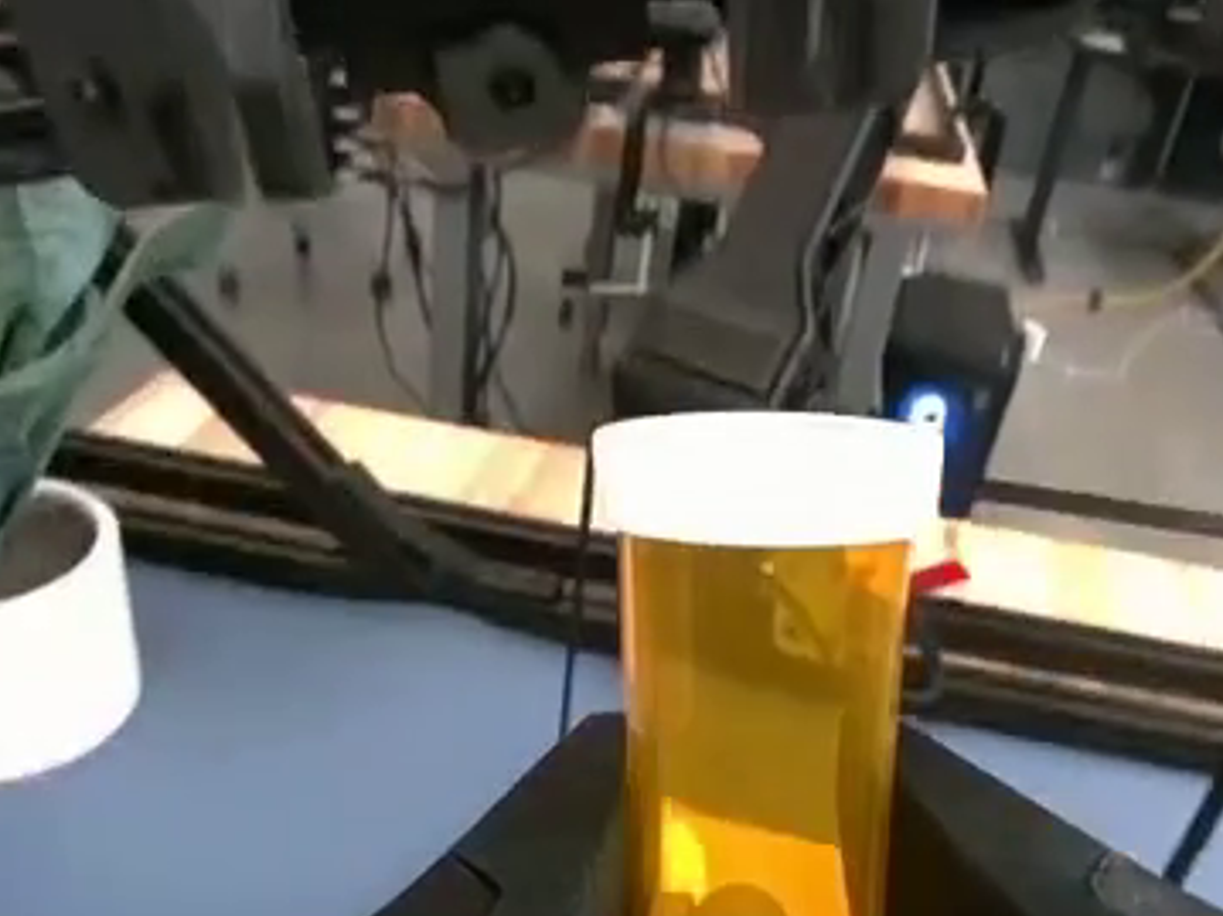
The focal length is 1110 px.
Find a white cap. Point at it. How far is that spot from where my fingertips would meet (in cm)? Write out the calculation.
Where the fingertips would meet: pixel (770, 773), depth: about 10.9 cm
White cap: pixel (775, 478), depth: about 7.5 cm
Forward = object depth - fingertip depth = 7.5 - 10.9 = -3.4 cm
Right of the fingertips: about -0.3 cm
Down from the fingertips: about -2.6 cm
Straight-line distance = sqrt(forward^2 + right^2 + down^2) = sqrt((-3.4)^2 + (-0.3)^2 + (-2.6)^2) = 4.3 cm
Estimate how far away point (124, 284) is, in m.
0.338
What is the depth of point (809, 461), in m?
0.075
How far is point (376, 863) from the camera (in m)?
0.388
